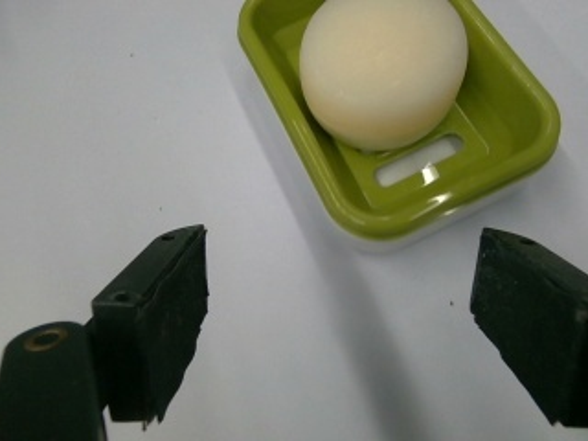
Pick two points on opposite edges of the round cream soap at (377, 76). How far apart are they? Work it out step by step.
Actual size ≈ 6.2 cm
Edge pixels: (300, 76), (463, 76)
Apparent size = 463 − 300 = 163 px
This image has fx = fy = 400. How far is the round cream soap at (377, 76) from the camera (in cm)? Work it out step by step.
Depth = focal length × actual size ÷ apparent size = 400 × 6.2 ÷ 163 = 15.2 cm
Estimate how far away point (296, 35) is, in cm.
19.7
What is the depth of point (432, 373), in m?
0.156
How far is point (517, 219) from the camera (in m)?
0.170
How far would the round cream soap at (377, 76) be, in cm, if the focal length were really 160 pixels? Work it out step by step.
Depth = focal length × actual size ÷ apparent size = 160 × 6.2 ÷ 163 = 6.1 cm
